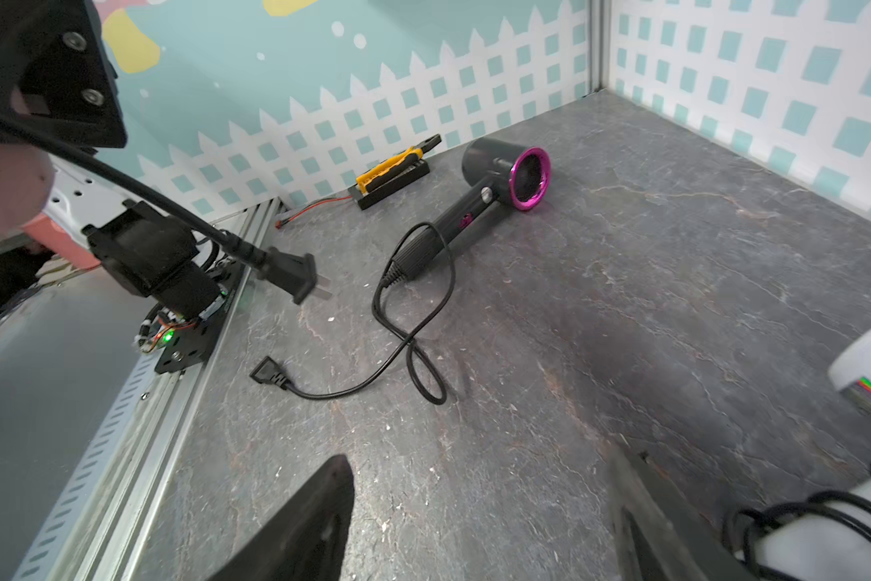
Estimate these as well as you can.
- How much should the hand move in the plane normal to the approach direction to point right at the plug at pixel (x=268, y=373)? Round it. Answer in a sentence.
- It's 22 centimetres left and 15 centimetres down in the gripper's frame.
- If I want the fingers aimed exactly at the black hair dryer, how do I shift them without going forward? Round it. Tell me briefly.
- You'd go 4 centimetres right and 3 centimetres up.
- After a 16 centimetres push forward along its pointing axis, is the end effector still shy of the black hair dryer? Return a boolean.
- true
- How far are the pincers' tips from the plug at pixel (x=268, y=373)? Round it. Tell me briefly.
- roughly 35 centimetres
